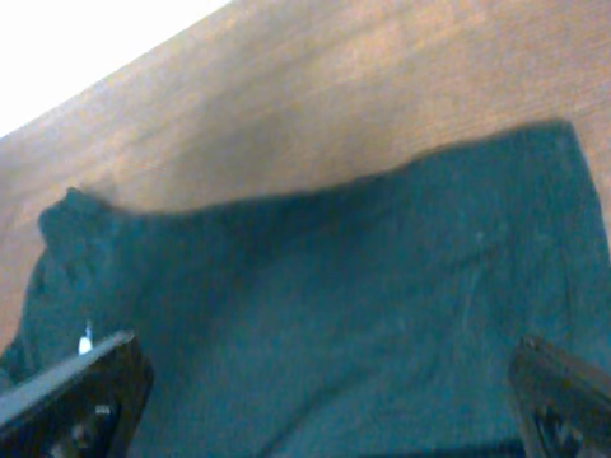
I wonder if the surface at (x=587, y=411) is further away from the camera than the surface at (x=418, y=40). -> Nope.
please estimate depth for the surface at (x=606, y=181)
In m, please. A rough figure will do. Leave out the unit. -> 0.23
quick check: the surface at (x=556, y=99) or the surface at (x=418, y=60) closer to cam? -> surface at (x=556, y=99)
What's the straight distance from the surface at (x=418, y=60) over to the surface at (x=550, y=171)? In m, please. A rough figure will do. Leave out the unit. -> 0.12
